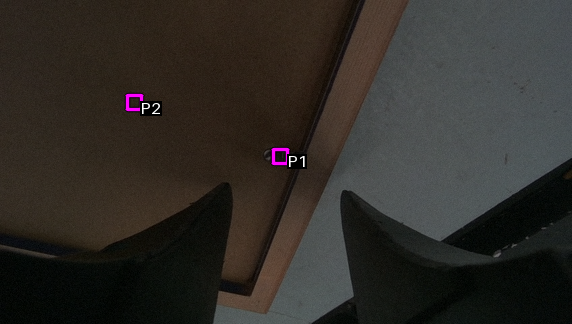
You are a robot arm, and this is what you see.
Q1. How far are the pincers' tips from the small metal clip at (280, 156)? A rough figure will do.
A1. 2 centimetres

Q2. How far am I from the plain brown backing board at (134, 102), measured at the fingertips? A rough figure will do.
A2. 8 centimetres

